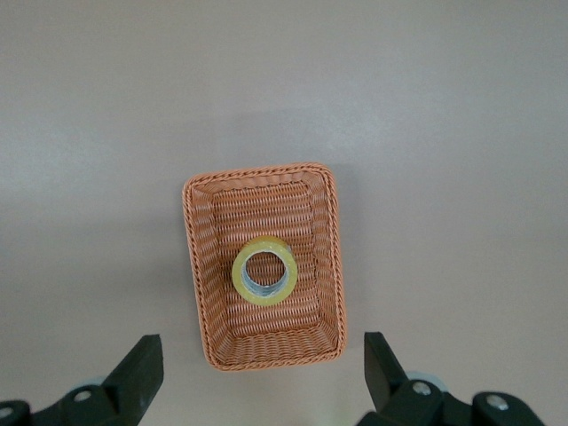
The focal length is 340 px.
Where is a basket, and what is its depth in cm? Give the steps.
Pixel: (287, 201)
Edge pixels: (256, 168), (278, 366)
Apparent span = sqrt((278 - 256)**2 + (366 - 168)**2) = 199 px
True span ~ 33.7 cm
Distance = focal length * true span / apparent span = 340 * 33.7 / 199 = 57.6 cm
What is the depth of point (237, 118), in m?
0.59
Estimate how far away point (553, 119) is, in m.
0.59
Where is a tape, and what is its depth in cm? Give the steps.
Pixel: (271, 295)
Edge pixels: (247, 299), (285, 242)
Apparent span = sqrt((285 - 247)**2 + (299 - 242)**2) = 69 px
True span ~ 11.4 cm
Distance = focal length * true span / apparent span = 340 * 11.4 / 69 = 56.2 cm
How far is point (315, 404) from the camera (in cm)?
66.4
